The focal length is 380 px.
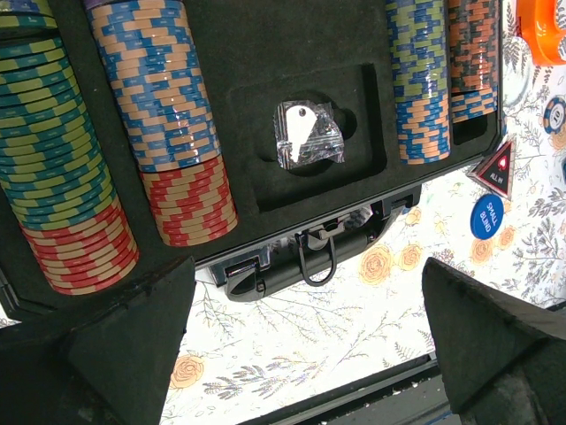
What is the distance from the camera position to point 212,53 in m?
0.181

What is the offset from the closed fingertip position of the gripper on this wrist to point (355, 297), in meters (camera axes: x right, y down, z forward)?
(0.055, 0.053, 0.179)

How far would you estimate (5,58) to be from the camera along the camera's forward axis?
141 millimetres

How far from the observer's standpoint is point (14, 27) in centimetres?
14.0

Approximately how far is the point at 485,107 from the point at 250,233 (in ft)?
0.599

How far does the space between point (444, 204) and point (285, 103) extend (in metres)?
0.208

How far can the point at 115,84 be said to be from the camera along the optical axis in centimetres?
16.3

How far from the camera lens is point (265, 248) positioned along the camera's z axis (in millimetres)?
221

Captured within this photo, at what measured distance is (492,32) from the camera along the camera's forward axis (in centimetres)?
23.7

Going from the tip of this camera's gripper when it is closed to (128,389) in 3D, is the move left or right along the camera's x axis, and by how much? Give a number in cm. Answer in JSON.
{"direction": "left", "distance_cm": 4.8}

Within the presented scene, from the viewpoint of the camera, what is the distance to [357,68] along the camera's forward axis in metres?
0.227

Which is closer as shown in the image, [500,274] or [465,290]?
[465,290]

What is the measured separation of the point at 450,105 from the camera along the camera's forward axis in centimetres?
24.8

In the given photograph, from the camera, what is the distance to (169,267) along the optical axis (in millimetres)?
130

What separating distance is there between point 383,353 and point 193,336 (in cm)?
19.1

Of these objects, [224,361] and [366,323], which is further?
[366,323]

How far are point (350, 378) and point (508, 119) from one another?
0.978 feet

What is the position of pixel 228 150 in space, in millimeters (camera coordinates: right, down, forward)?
(-27, -31, 195)

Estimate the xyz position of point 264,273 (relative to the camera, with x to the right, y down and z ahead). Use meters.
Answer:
(-0.012, 0.041, 0.259)

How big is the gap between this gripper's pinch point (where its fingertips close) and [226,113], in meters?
0.089

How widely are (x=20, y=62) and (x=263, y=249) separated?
13.6 centimetres

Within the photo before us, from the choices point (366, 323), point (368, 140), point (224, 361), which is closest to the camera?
point (368, 140)

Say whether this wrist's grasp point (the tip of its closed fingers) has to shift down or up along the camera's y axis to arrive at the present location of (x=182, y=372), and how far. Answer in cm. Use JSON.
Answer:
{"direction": "down", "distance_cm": 9.2}

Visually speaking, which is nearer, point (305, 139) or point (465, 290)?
point (465, 290)

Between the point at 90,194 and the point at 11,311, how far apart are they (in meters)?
0.063

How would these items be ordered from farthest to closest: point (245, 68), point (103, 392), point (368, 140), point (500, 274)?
1. point (500, 274)
2. point (368, 140)
3. point (245, 68)
4. point (103, 392)

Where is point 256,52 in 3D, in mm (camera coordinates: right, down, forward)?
(-13, -79, 190)
